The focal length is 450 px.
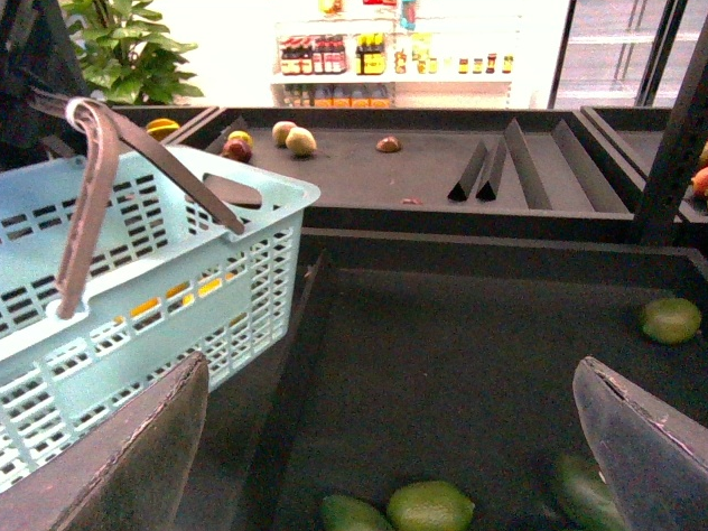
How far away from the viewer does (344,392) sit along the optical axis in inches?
23.62

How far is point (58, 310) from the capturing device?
274 millimetres

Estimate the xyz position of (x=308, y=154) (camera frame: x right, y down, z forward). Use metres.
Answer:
(-0.121, -0.298, 1.198)

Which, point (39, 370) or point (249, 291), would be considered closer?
point (39, 370)

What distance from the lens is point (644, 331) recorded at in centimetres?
67.5

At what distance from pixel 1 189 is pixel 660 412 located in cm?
56.6

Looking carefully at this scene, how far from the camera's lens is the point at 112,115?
28.3cm

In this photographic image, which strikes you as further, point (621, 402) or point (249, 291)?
point (249, 291)

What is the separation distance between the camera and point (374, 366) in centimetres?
64.5

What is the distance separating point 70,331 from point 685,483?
314mm

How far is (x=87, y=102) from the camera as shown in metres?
0.29

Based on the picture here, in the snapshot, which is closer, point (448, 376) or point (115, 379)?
point (115, 379)

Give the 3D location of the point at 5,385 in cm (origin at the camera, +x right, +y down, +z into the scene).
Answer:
(-22.1, 7.6, 27.9)

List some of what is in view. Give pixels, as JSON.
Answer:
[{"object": "basket", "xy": [141, 300]}]

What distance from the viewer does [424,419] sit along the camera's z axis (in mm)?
573

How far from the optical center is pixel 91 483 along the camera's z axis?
6.2 cm

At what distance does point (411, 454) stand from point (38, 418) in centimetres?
38.5

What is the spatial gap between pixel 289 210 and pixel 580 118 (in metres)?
1.05
